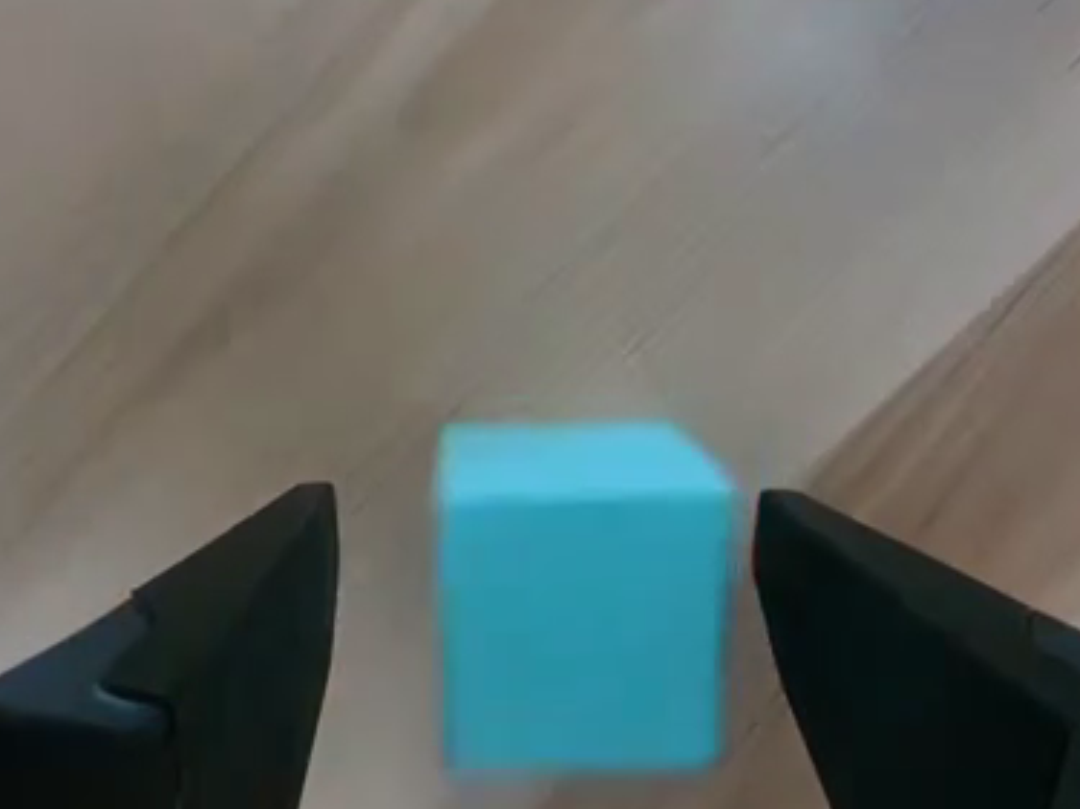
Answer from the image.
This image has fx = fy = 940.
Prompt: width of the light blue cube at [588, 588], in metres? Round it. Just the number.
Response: 0.03

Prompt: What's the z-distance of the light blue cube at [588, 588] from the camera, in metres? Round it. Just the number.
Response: 0.09

